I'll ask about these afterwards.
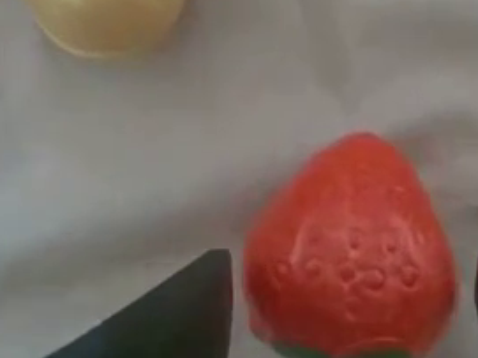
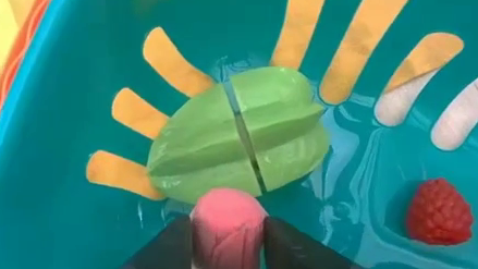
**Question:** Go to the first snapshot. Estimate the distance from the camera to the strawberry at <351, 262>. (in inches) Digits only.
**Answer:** 4.2

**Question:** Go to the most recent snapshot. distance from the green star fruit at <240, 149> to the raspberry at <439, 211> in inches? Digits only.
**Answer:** 3.5

